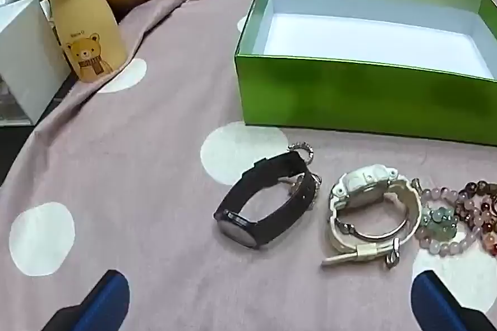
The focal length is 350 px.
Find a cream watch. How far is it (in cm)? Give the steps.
Location: (363, 186)
Edges: (369, 260), (380, 164)
Size in the image = sqrt((380 - 369)^2 + (260 - 164)^2) = 97 px
Physical size: about 6.2 cm
Depth = focal length * physical size / size in the image = 350 * 6.2 / 97 = 22.4 cm
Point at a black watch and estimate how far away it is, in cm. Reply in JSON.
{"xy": [266, 174], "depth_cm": 25.3}
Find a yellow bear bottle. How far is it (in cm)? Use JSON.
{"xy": [88, 32], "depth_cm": 31.3}
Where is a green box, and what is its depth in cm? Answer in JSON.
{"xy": [353, 50], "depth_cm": 36.0}
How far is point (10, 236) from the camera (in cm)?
23.4
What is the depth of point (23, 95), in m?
0.30
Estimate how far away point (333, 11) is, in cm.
39.7
